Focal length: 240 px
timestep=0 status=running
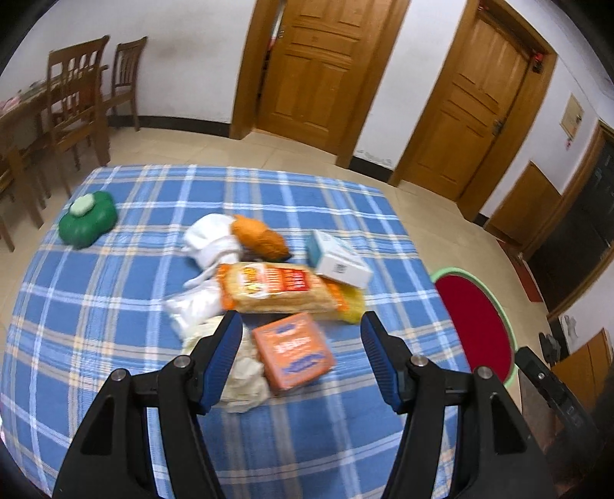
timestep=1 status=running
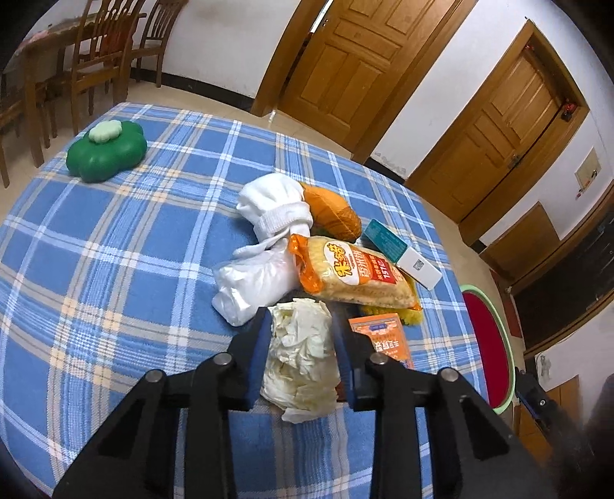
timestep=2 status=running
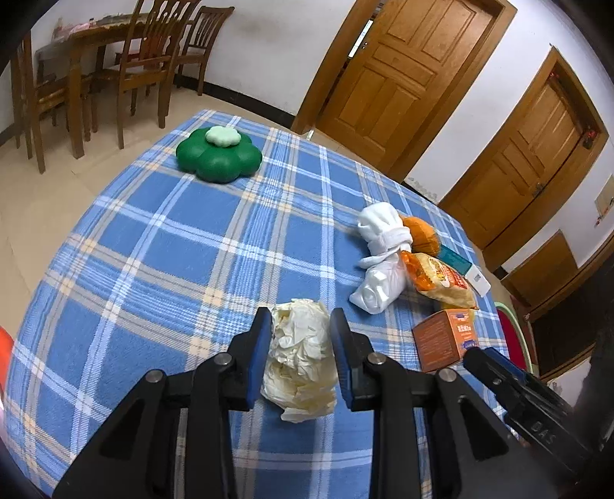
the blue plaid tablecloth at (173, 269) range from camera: 15.1 centimeters
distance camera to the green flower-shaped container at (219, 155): 20.9 centimeters
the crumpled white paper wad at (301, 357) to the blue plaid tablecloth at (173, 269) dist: 11.1 centimeters
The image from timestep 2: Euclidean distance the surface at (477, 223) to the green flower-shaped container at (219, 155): 243.8 centimeters
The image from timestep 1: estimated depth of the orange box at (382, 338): 13.0 centimeters
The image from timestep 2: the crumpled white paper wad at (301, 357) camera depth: 10.4 centimeters
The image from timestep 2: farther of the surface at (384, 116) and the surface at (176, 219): The surface at (384, 116)
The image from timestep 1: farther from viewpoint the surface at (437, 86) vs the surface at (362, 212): The surface at (437, 86)
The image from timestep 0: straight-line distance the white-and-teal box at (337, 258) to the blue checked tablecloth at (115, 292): 22.2 centimeters
